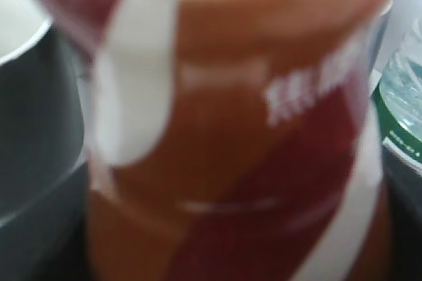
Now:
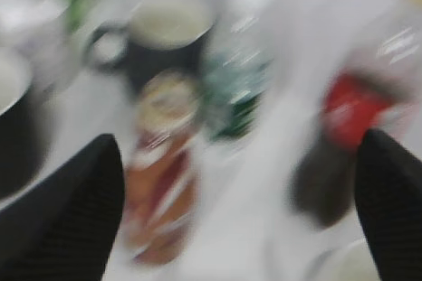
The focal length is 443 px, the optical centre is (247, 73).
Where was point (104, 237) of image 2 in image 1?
on the gripper
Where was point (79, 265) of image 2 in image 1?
on the gripper
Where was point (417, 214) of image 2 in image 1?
on the gripper
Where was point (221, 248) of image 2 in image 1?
out of view
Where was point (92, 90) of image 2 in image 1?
out of view
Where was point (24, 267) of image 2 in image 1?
on the gripper
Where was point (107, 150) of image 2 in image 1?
on the gripper
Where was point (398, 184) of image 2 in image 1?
on the gripper
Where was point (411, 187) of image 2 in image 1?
on the gripper
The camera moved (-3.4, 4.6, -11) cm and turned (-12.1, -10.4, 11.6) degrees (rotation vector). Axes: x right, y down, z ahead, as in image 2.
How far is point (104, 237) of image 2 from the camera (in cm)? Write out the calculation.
Same point in image 1: it moves with the camera, so can't triangulate
Estimated depth ≈ 10.6 cm
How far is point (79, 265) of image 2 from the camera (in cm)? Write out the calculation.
Same point in image 1: it moves with the camera, so can't triangulate
Estimated depth ≈ 9.2 cm
